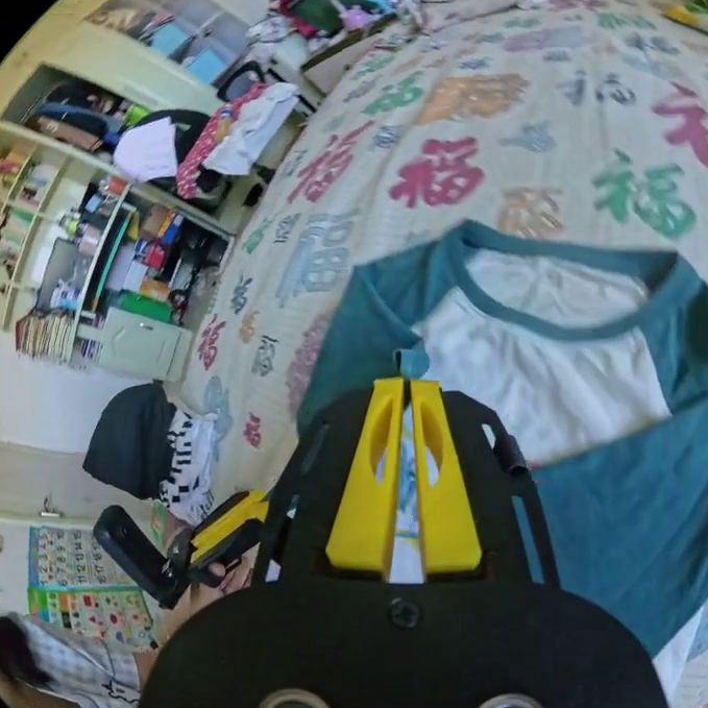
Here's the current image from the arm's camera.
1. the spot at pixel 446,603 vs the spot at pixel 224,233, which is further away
The spot at pixel 224,233.
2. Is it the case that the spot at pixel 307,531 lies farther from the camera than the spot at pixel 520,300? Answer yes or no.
No.
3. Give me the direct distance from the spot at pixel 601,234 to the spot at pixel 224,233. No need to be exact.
248 centimeters.
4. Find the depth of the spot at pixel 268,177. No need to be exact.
143 centimeters.
